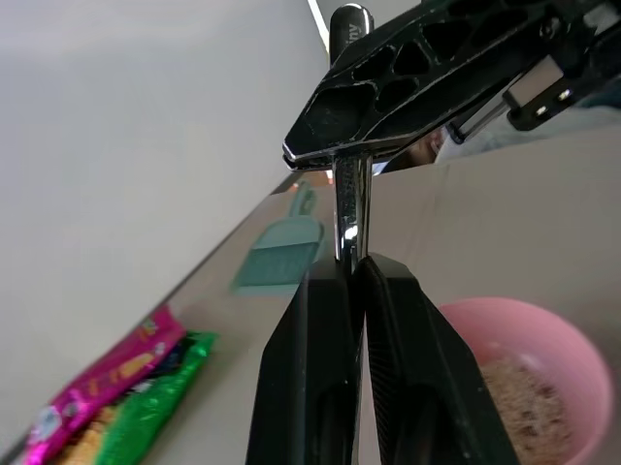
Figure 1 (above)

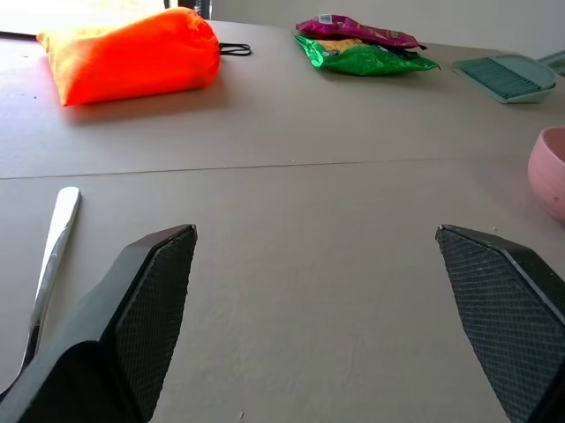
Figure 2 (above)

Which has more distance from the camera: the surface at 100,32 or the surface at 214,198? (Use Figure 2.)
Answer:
The surface at 100,32
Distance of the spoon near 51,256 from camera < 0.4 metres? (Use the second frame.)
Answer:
Yes
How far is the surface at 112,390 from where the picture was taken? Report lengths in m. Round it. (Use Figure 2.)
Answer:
0.06 metres
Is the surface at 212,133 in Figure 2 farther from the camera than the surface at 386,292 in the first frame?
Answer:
Yes
